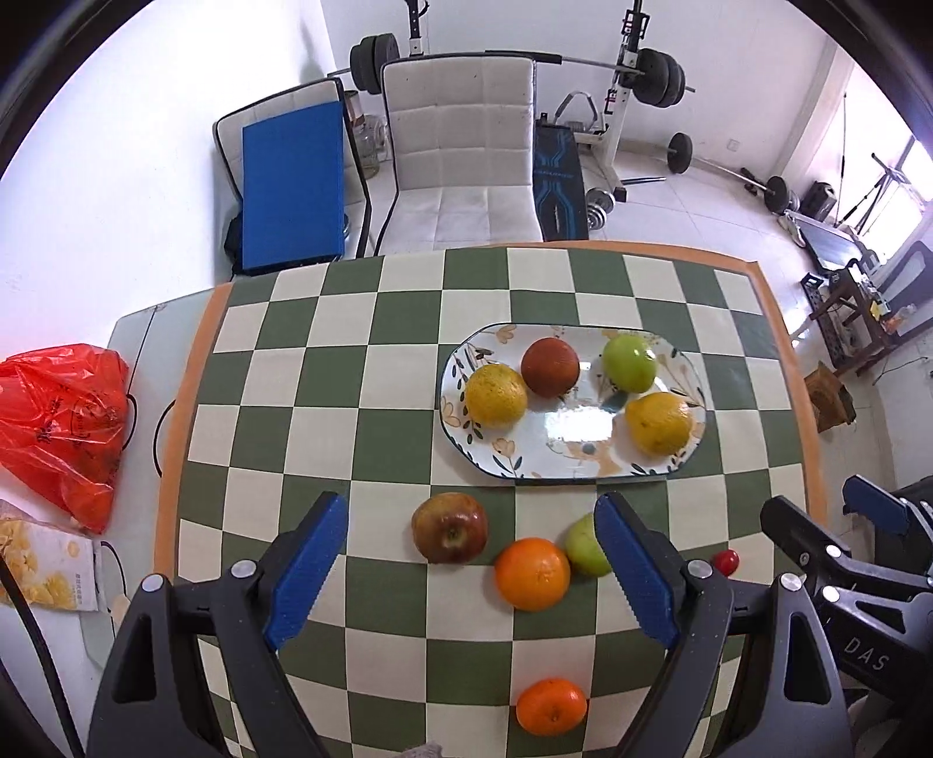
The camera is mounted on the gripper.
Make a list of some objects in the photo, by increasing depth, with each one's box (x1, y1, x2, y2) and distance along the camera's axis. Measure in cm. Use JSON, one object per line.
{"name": "orange fruit", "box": [494, 538, 571, 611], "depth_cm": 25.6}
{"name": "green apple", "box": [564, 513, 611, 577], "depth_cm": 26.4}
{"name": "red apple", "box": [411, 492, 488, 563], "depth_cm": 26.5}
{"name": "small red fruit", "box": [711, 549, 739, 577], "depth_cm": 26.7}
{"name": "yellow fruit", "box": [625, 392, 693, 455], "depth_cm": 28.4}
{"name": "yellow fruit", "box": [464, 364, 527, 427], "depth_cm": 29.9}
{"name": "reddish brown fruit", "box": [521, 337, 580, 398], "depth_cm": 31.3}
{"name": "green apple", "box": [602, 334, 656, 393], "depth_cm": 31.7}
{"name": "white floral oval plate", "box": [439, 324, 706, 483], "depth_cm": 33.8}
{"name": "white chair", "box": [376, 54, 542, 255], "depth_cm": 77.3}

